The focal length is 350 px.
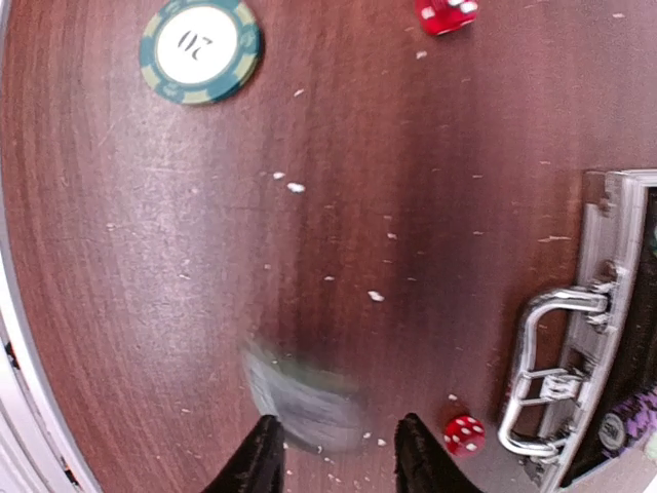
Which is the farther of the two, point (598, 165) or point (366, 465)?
point (366, 465)

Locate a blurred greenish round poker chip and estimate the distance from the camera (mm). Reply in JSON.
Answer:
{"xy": [304, 399], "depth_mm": 139}

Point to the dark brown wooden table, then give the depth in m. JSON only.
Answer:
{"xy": [123, 308], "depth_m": 0.117}

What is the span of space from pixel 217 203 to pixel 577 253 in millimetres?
164

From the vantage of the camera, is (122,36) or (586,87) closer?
(122,36)

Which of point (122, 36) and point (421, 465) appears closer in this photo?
point (421, 465)

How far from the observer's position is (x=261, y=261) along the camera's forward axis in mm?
121

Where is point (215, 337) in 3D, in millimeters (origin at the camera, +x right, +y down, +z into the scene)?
(-46, 36, 126)

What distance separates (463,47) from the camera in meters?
0.110

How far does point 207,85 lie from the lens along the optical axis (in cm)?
9.6

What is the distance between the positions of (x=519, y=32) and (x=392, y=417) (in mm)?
180

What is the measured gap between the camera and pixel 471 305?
13.9cm

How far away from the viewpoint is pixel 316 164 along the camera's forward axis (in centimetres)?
11.5

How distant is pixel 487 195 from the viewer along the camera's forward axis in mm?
127

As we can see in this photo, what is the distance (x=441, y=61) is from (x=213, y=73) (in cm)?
8.0

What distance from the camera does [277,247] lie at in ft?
0.394

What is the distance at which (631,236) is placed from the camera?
0.108 metres

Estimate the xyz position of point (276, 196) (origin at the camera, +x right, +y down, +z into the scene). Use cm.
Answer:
(-1.9, -1.6, 11.6)

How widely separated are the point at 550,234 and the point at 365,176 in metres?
0.091
